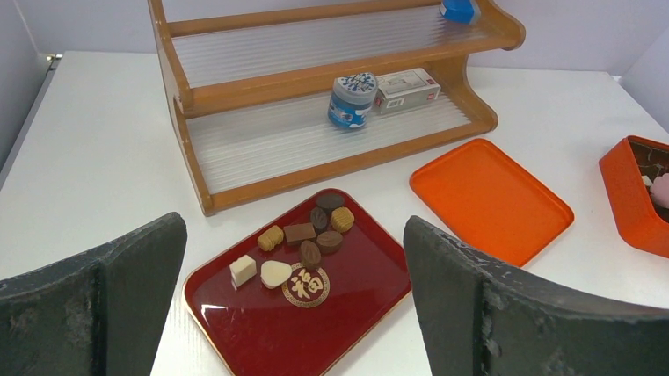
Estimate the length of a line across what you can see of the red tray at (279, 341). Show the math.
True size ≈ 24.0 cm
Edges: (217, 351), (389, 236)
Size in pixels = sqrt((389 - 217)^2 + (351 - 236)^2) = 207 px
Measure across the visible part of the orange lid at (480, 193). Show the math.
True size ≈ 18.8 cm
Edges: (439, 157), (543, 247)
Size in pixels = sqrt((543 - 439)^2 + (247 - 157)^2) = 138 px
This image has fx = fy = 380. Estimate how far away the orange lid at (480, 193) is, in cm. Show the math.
Depth = focal length * true size / size in pixels = 380 * 18.8 / 138 = 51.8 cm
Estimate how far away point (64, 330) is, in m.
0.08
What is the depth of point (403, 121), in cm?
63.2
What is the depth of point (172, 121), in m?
0.54
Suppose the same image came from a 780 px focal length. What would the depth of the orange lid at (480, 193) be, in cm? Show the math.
Depth = focal length * true size / size in pixels = 780 * 18.8 / 138 = 106.3 cm
